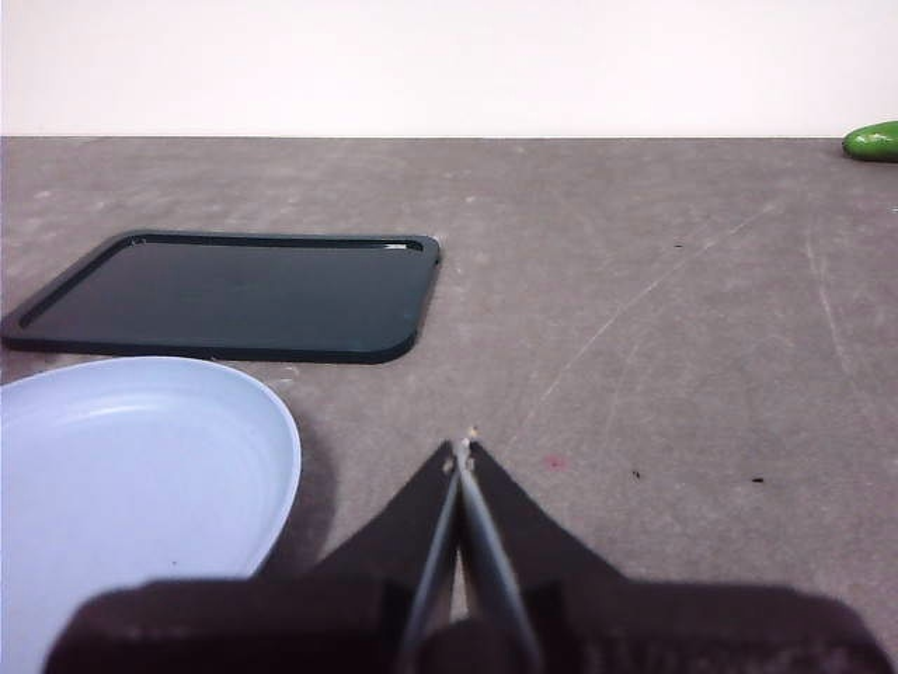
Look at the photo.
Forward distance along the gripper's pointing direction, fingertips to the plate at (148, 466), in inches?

6.3 in

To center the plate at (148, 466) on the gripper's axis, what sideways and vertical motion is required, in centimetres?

left by 15.1 cm, then down by 9.8 cm

